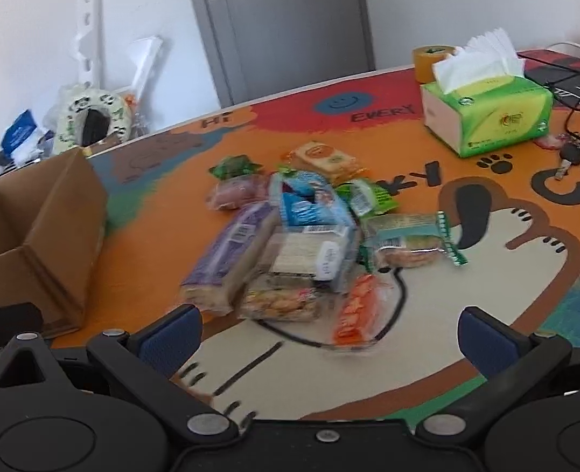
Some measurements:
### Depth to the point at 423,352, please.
Around 23.8 cm

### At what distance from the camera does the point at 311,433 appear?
Around 5.8 cm

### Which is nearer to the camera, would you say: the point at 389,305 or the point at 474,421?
The point at 474,421

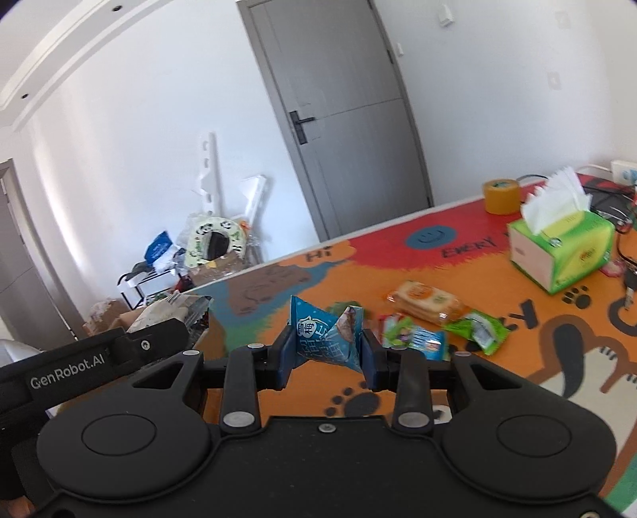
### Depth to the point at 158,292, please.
Around 197.6 cm

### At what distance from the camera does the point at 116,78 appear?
Around 142.8 cm

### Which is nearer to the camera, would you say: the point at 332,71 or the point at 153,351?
The point at 153,351

